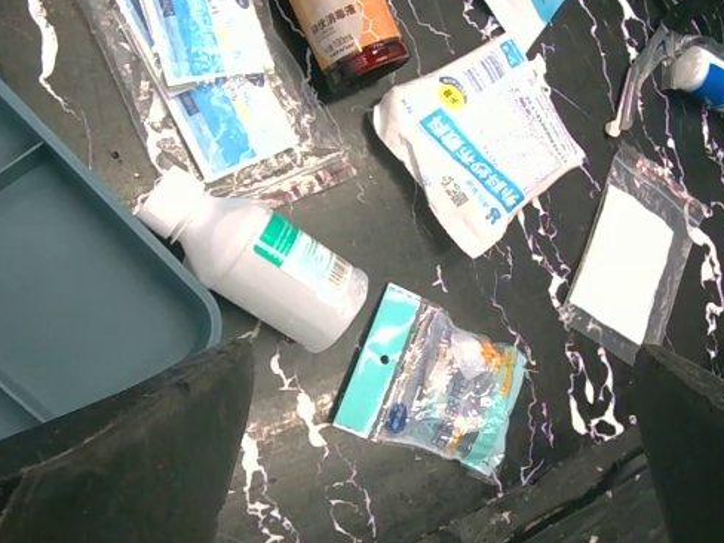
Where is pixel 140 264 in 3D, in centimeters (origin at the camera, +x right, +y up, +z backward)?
(-9.7, 0.3, -30.0)

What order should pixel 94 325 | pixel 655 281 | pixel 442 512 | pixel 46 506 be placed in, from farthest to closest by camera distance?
1. pixel 655 281
2. pixel 442 512
3. pixel 94 325
4. pixel 46 506

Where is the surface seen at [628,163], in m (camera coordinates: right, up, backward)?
(0.180, 0.073, -0.414)

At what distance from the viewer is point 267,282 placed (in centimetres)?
28.1

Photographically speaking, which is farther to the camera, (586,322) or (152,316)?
(586,322)

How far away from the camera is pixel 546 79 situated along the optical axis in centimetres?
39.7

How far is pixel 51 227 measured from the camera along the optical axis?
291 mm

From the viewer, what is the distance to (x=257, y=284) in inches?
11.08

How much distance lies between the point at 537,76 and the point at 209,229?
0.234 m

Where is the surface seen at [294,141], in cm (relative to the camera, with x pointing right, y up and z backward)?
(-3.3, 6.5, -33.1)

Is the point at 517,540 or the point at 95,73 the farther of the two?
the point at 517,540

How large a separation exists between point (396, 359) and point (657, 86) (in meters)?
0.279

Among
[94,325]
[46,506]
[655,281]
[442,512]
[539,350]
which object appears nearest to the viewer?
[46,506]

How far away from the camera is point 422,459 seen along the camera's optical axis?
0.348m

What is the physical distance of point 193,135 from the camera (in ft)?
1.026

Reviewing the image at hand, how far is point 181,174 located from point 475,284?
17.1cm

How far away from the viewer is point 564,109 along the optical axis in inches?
15.78

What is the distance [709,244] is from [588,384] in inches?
6.05

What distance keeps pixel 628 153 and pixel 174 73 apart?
286 millimetres

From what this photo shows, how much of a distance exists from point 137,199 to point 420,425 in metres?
0.176

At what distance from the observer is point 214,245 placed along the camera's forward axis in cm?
27.8

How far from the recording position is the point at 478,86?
0.355 meters
